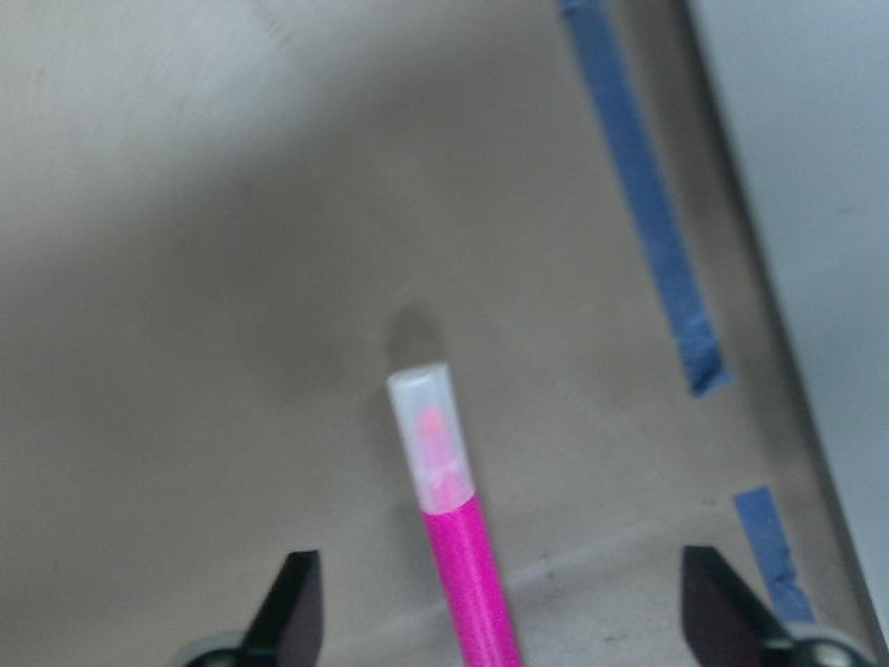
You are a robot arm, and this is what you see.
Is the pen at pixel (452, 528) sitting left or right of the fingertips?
Left.
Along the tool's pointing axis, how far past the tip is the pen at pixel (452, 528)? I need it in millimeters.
~13 millimeters.
